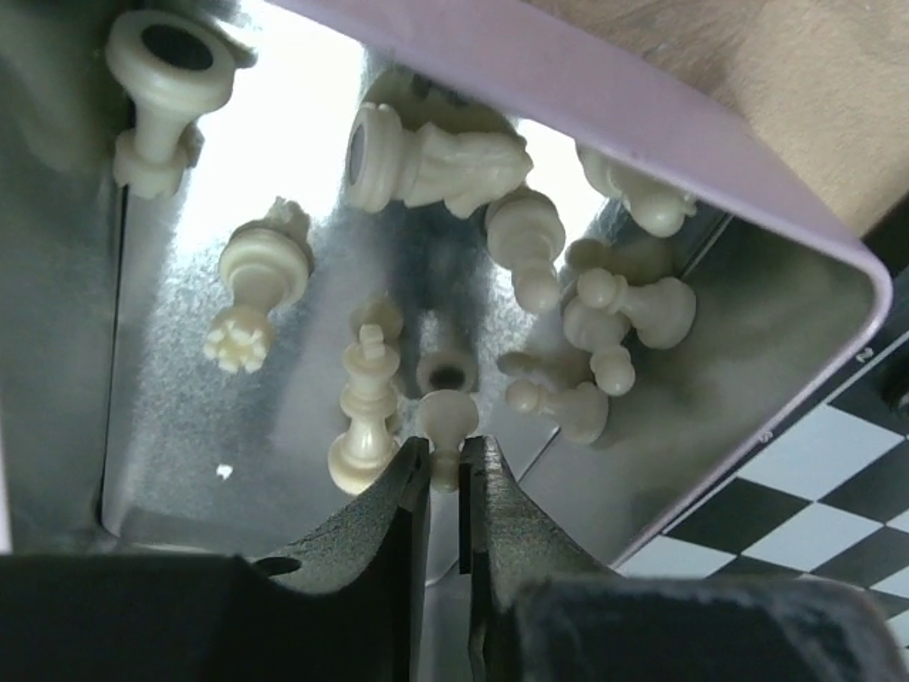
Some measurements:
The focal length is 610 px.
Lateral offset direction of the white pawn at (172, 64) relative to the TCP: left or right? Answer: left
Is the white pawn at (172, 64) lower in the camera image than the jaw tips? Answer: no
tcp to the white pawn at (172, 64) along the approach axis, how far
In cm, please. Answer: 0.9 cm
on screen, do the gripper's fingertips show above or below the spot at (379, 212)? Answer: below
